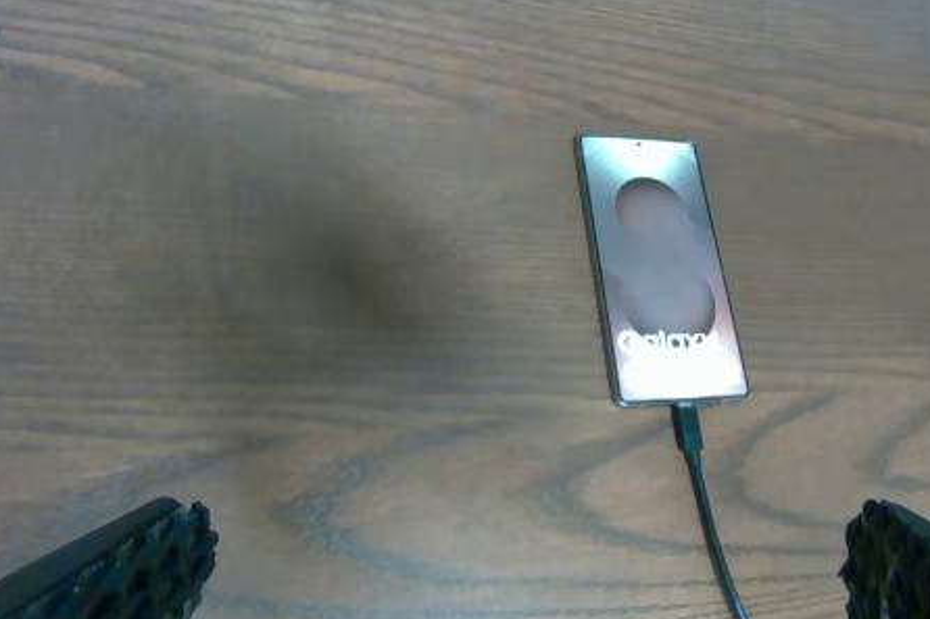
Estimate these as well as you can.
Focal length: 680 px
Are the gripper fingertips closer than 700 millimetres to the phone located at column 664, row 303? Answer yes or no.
Yes
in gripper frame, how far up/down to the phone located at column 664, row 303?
Down 92 millimetres
